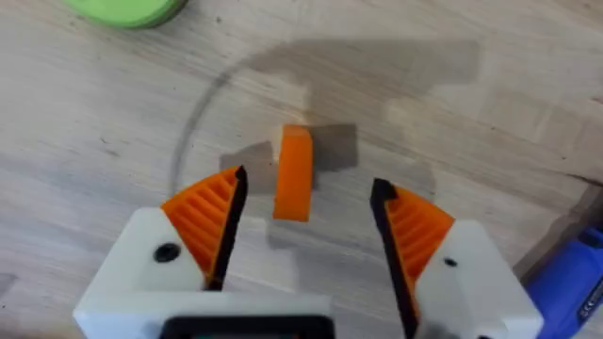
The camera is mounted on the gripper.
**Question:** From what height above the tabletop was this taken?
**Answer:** 26.0 cm

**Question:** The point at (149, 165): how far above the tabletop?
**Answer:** 0.0 cm

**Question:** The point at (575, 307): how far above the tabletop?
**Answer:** 4.2 cm

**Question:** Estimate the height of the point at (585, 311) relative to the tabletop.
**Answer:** 4.2 cm

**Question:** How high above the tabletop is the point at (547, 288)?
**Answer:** 2.9 cm

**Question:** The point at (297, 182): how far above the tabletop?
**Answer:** 7.6 cm

